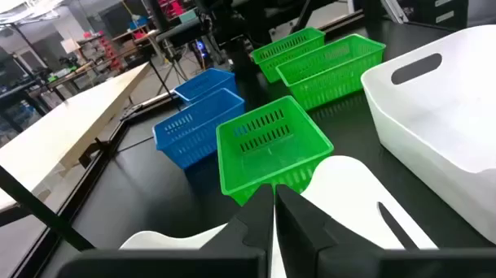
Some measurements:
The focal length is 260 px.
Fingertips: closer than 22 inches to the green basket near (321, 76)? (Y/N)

Y

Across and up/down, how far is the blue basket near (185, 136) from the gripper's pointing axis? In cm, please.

Left: 12.1 centimeters / down: 7.9 centimeters

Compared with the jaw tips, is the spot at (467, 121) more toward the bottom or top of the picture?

Top

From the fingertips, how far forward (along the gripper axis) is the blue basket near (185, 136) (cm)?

33.1 centimeters

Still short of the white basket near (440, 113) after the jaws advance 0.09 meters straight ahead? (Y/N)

Y

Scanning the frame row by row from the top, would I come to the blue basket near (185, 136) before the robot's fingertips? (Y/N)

Y

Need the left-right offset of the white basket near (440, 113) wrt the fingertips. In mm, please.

Right: 218 millimeters

